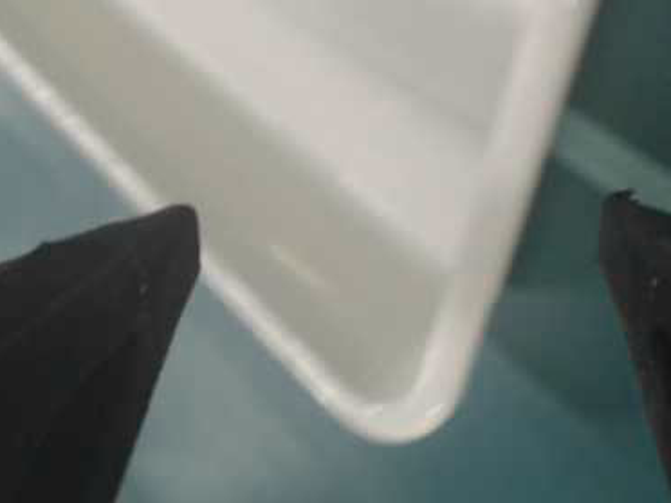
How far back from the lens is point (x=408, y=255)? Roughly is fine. The depth is 31 centimeters.
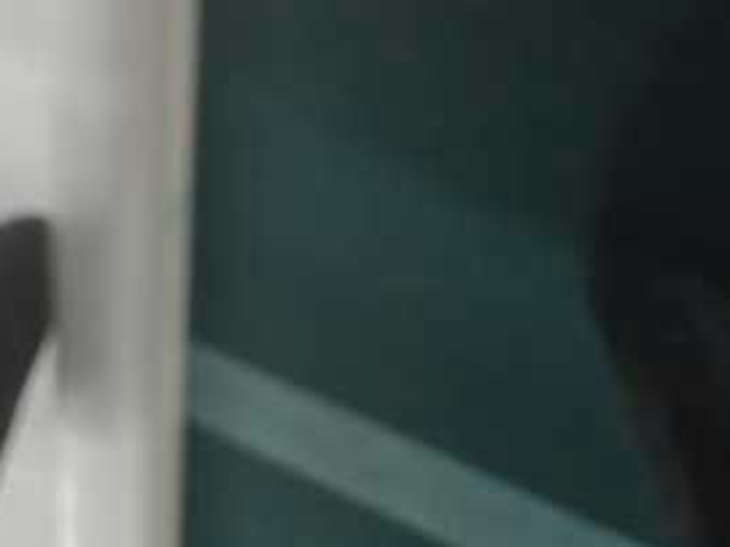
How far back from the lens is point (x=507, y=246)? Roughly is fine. The depth is 17 centimeters.
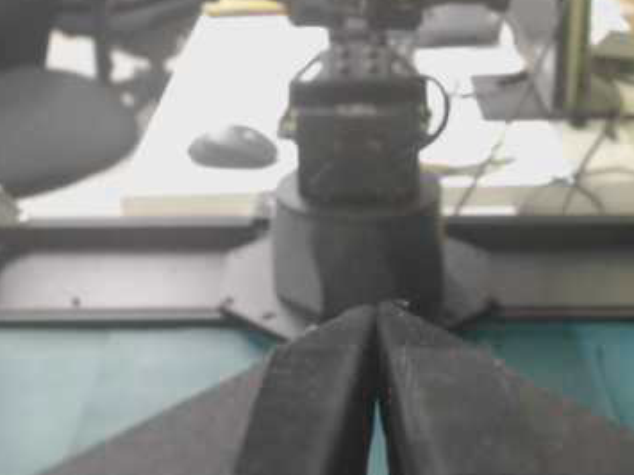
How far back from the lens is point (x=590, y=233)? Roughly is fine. The depth is 92 centimeters.
